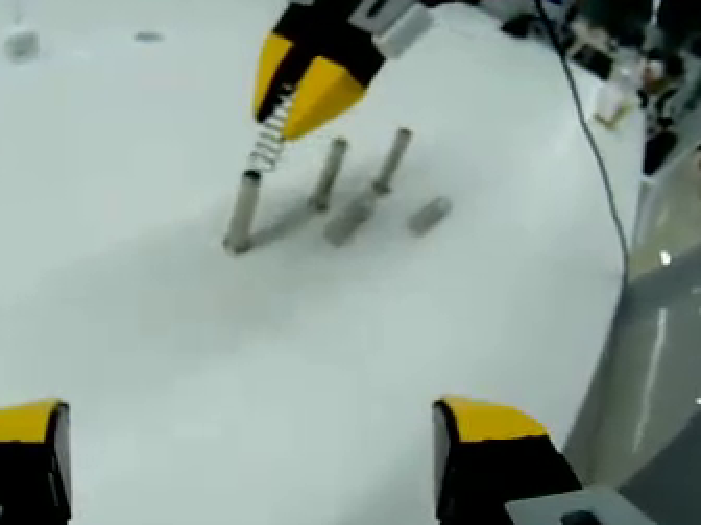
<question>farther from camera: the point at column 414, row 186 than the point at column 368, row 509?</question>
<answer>Yes.</answer>
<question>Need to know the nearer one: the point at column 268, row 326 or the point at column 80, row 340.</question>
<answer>The point at column 80, row 340 is nearer the lens.</answer>
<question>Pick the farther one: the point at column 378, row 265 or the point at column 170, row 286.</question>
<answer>The point at column 378, row 265 is deeper.</answer>
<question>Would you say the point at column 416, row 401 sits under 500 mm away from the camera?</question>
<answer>Yes.</answer>
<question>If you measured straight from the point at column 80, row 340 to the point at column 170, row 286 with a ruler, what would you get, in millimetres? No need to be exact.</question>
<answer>61 mm or so.</answer>
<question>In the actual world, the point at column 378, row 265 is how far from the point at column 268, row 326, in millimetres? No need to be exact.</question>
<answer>Roughly 97 mm in a straight line.</answer>
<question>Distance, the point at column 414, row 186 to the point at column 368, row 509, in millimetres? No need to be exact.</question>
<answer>I get 278 mm.</answer>
